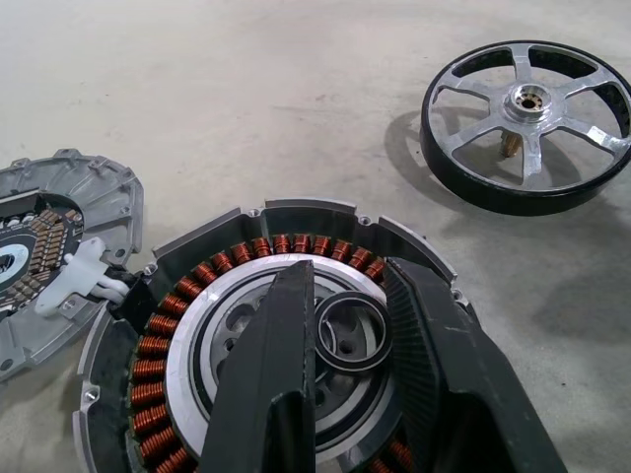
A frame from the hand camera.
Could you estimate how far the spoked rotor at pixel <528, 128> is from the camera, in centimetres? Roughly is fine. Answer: 15 centimetres
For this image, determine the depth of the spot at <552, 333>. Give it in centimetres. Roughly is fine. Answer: 13 centimetres
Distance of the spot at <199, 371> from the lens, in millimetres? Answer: 95 millimetres
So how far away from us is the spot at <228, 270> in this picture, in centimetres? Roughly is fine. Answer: 11 centimetres
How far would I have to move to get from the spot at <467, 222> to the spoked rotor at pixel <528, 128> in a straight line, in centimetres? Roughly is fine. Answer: 4 centimetres
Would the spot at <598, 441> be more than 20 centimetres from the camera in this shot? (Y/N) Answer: N
